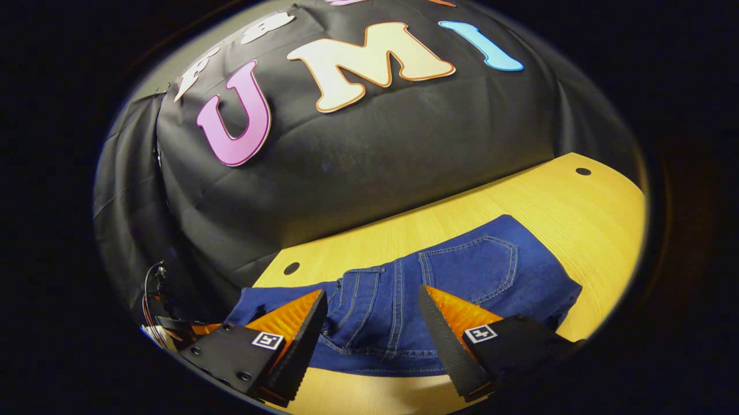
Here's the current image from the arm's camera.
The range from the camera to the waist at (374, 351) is 146 mm.
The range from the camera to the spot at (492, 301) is 134 mm.
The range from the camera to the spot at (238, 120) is 329 mm.
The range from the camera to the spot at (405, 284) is 227 mm.
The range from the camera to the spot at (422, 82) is 301 mm.
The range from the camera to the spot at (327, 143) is 376 mm.
